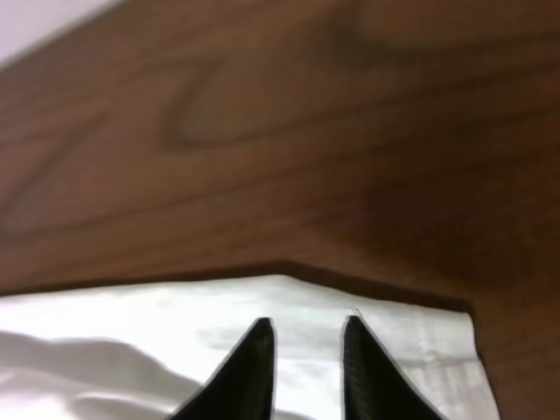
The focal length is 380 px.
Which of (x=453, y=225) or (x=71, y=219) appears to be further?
(x=71, y=219)

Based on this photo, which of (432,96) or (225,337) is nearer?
(432,96)

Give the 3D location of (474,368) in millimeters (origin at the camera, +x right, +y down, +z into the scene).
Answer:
(71, 58, 132)

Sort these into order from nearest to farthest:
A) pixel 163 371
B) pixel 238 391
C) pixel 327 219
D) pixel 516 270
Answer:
pixel 238 391 → pixel 516 270 → pixel 327 219 → pixel 163 371

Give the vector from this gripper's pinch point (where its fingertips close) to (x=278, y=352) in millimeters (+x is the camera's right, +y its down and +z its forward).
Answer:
(-8, 26, 66)

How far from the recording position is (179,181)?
0.193 m

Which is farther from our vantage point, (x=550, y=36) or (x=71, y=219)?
(x=71, y=219)

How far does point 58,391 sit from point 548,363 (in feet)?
0.739

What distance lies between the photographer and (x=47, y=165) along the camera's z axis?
23.0 centimetres

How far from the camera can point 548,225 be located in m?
0.129

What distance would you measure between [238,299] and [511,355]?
110 mm

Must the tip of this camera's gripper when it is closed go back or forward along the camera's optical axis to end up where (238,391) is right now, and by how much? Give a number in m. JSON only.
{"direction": "back", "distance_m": 0.034}

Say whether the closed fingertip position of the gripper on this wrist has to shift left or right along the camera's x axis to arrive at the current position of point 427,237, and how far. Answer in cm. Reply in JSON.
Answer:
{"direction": "right", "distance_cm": 5.1}

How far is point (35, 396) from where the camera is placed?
0.683 feet

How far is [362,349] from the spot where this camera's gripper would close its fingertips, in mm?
24

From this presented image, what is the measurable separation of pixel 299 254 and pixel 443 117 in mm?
82

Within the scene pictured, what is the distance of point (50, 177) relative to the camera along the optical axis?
0.746 ft

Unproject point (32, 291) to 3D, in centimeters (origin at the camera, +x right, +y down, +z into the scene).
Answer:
(-13.8, 4.5, 22.1)

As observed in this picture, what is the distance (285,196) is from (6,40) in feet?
0.695

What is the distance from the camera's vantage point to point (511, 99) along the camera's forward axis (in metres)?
0.138

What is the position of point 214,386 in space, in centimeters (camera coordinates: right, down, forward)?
(-1.1, 2.9, 6.3)

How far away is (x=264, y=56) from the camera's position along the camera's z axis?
7.18 inches

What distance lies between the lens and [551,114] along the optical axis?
13.2cm

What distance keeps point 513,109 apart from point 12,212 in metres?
0.270

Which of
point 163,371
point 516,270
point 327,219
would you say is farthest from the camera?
point 163,371

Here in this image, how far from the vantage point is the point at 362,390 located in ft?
0.203
